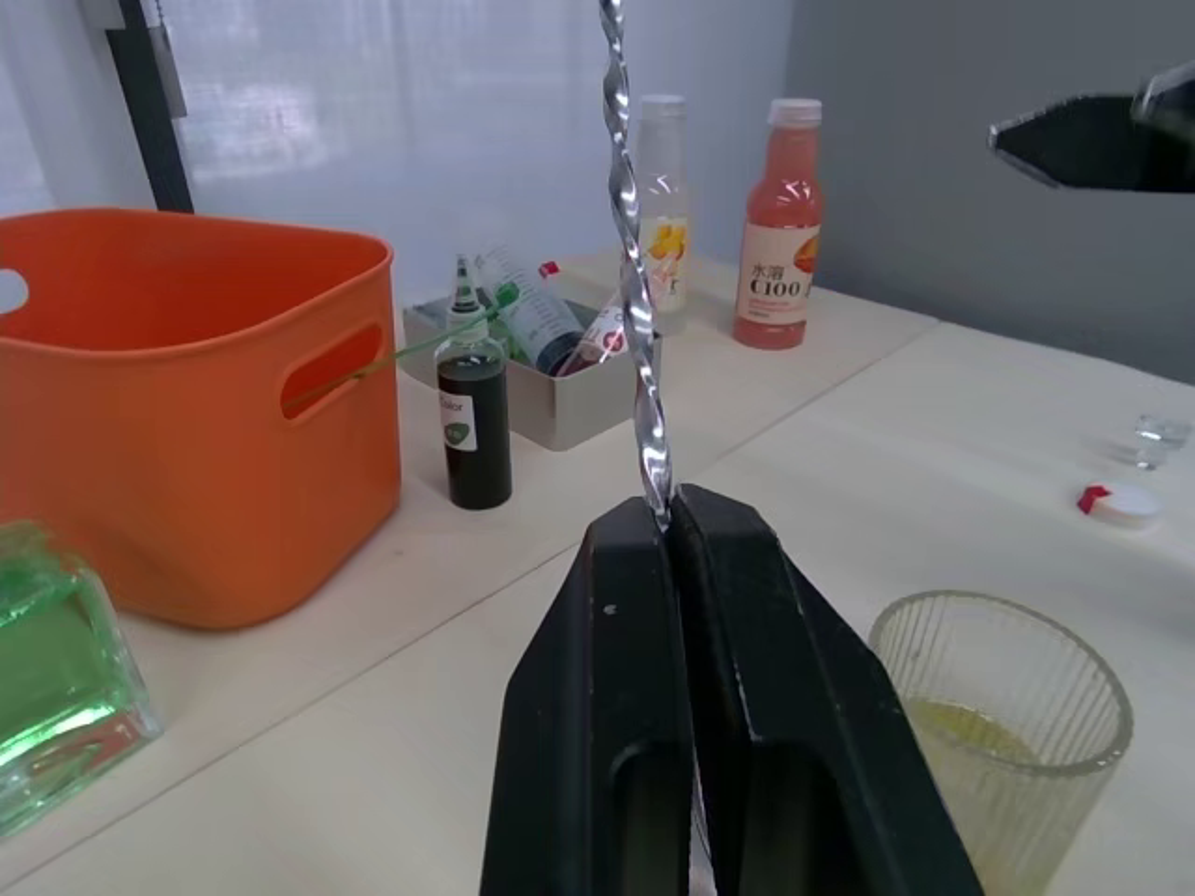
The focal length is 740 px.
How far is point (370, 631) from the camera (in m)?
0.35
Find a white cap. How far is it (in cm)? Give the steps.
Position in the image: (790, 112)
Opposite edges: (770, 112), (820, 112)
Apparent span = 820 - 770 = 50 px
Actual span ~ 3.9 cm
Depth = focal length * actual span / apparent span = 740 * 3.9 / 50 = 57.7 cm
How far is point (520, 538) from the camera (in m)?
0.41
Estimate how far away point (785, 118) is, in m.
0.57
